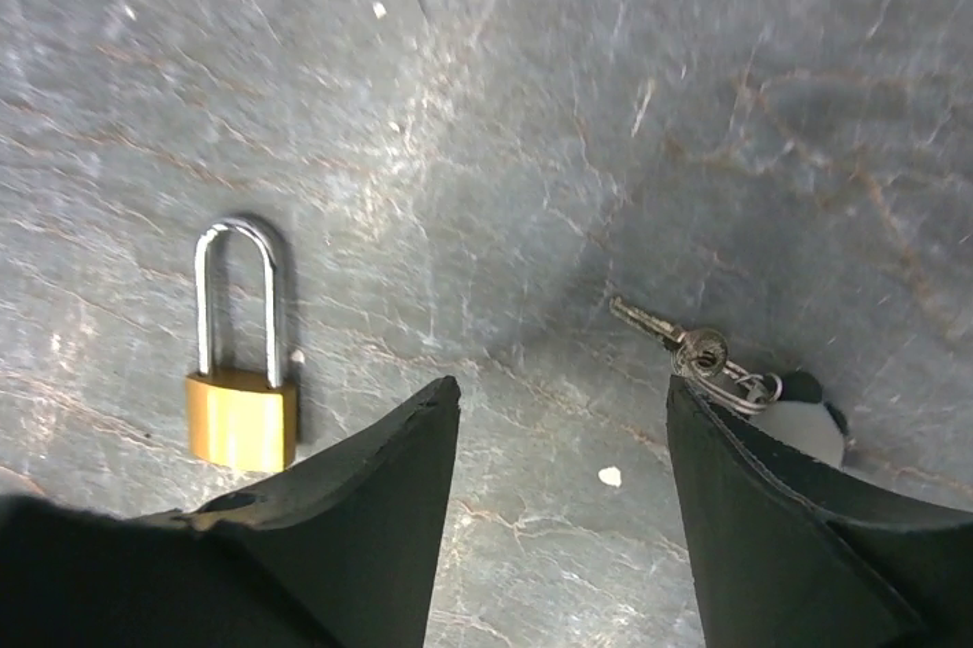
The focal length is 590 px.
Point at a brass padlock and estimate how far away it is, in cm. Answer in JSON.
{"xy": [240, 401], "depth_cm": 16.6}
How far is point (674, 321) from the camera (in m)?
0.155
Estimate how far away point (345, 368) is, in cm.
17.2
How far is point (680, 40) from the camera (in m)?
0.132
